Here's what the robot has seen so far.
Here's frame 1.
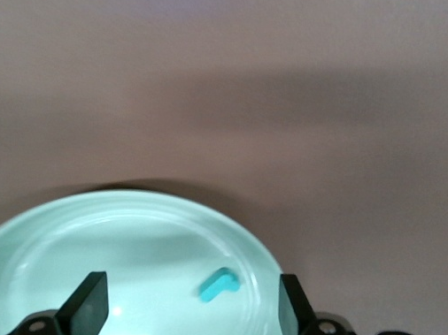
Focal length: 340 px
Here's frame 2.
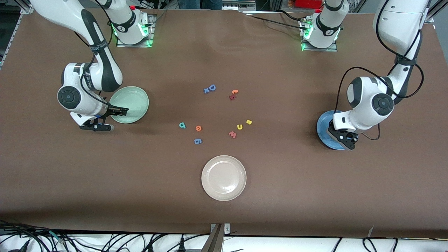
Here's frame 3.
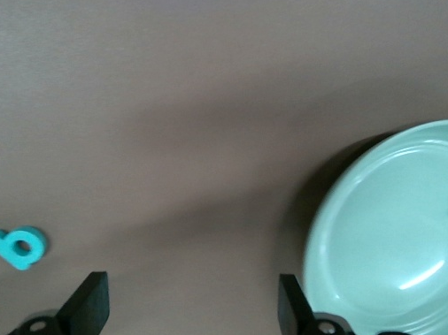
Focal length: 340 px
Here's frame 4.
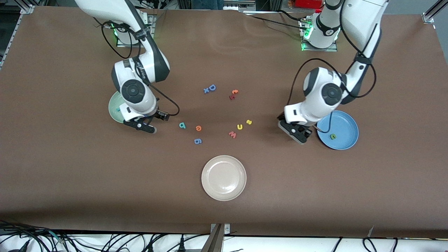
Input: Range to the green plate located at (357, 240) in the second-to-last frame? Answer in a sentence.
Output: I'd estimate 10.3 inches.
